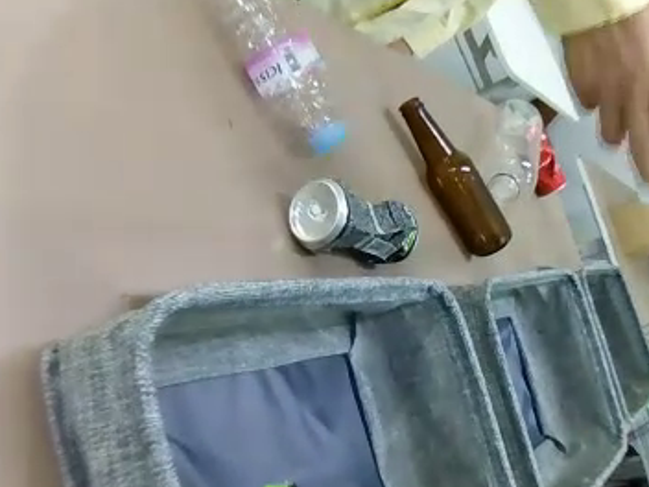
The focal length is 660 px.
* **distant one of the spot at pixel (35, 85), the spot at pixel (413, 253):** the spot at pixel (413, 253)
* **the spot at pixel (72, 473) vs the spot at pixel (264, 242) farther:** the spot at pixel (264, 242)
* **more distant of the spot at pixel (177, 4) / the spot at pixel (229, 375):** the spot at pixel (177, 4)
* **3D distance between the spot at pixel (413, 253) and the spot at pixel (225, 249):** 26.1 cm
